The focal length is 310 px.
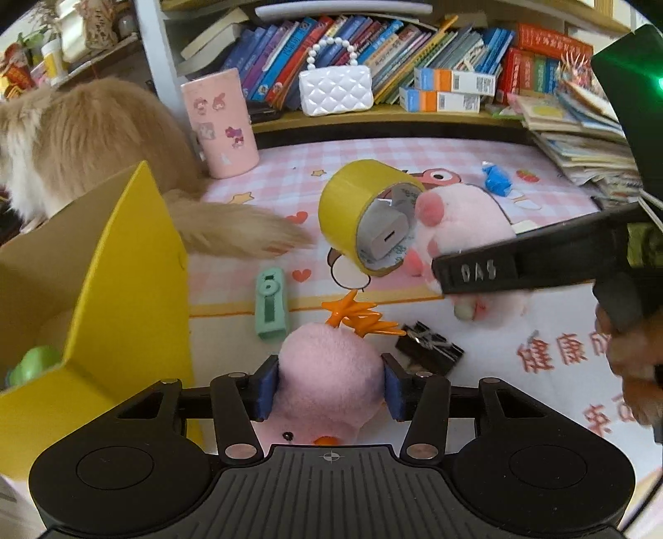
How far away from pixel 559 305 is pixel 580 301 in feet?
0.09

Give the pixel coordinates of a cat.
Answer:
(82, 137)

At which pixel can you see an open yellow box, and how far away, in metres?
(124,270), 0.143 metres

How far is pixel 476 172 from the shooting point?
0.37m

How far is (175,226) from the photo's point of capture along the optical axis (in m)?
0.29

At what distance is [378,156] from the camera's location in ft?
1.40

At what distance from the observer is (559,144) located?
325 mm

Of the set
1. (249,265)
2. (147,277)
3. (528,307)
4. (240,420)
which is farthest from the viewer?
(249,265)

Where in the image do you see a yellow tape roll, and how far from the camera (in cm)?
(352, 199), 20.4 cm

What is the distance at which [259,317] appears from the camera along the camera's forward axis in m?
0.22

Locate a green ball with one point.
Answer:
[32,365]

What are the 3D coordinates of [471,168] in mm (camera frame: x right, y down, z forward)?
(196, -166, 385)

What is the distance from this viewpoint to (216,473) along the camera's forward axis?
0.05m

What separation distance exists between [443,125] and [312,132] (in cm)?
23.8

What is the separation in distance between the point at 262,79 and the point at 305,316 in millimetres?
492

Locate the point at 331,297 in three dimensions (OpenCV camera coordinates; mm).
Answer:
(-2, 10, 244)

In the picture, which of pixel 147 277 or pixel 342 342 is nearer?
pixel 342 342

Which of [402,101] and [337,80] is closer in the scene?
[337,80]

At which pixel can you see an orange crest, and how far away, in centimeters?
(341, 309), 15.5 centimeters

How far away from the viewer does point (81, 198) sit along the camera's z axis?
20.6cm

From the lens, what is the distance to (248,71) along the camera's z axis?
46.8cm

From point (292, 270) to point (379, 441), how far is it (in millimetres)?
163

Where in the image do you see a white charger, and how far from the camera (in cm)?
(383, 236), 25.2 cm
